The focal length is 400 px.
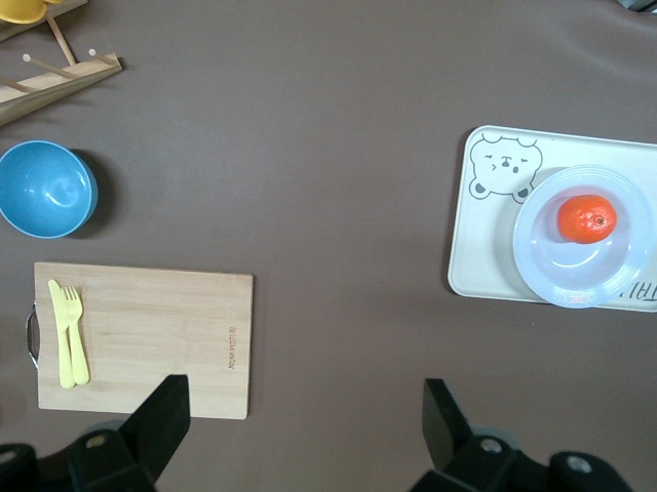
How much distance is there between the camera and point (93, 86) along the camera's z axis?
1.906ft

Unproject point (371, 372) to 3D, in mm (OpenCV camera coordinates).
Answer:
(64, 201, 651)

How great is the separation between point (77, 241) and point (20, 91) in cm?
21.6

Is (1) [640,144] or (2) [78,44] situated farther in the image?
(1) [640,144]

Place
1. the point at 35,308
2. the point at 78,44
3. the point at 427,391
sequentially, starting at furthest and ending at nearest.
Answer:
the point at 35,308, the point at 78,44, the point at 427,391

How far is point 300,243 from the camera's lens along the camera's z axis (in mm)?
621

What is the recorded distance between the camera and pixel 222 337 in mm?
625

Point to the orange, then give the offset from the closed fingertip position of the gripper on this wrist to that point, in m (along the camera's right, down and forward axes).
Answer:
(587,219), offset (0.380, -0.106, 0.406)

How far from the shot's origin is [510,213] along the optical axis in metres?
0.625

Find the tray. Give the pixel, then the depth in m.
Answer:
(482, 256), 0.631 m

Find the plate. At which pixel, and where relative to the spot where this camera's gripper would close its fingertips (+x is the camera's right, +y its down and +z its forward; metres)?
(575,282), offset (0.406, -0.010, 0.477)

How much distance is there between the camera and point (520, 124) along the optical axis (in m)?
0.610

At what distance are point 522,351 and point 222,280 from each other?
500mm

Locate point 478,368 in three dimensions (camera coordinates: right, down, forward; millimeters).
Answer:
(244, 196, 656)

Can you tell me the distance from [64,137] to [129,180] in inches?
4.46

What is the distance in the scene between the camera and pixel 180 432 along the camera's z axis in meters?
0.145

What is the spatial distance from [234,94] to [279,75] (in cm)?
7.3

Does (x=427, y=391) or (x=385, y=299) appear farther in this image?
(x=385, y=299)

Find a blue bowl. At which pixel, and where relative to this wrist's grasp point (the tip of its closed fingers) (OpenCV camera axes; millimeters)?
(46, 190), offset (-410, -151, 417)

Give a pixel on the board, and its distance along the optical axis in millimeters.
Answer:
(154, 338), 622 millimeters

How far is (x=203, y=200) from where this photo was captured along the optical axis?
1.992ft

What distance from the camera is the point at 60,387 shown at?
0.627 m
